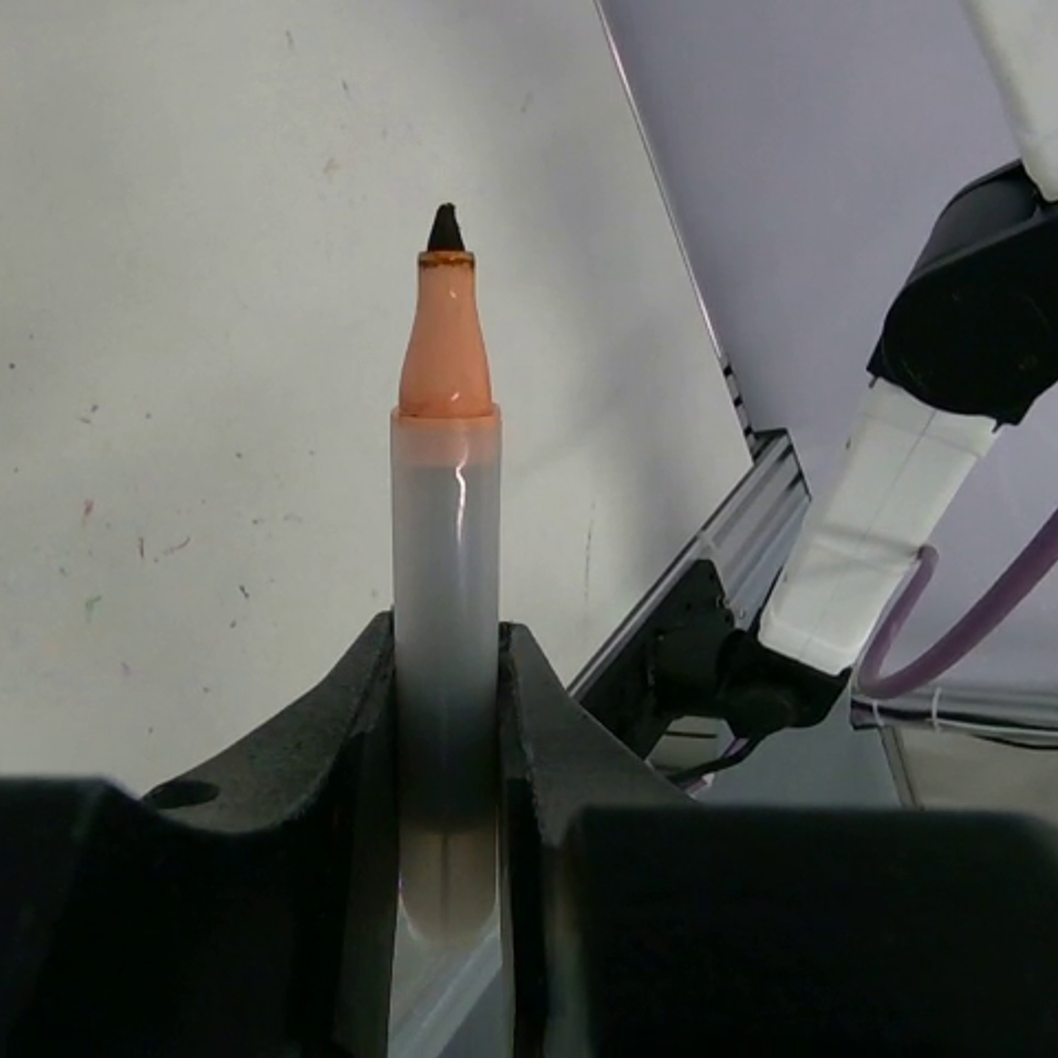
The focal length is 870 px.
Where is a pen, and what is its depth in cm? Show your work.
Location: (444, 435)
Opposite edges: (395, 576), (497, 576)
Size in pixels = 497 − 395 = 102 px
Real size ≈ 1.3 cm
Distance from the camera = focal length × real size ÷ size in pixels = 870 × 1.3 ÷ 102 = 11.1 cm
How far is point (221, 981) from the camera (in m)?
0.052
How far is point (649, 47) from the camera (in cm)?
66.5
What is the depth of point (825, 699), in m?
0.498
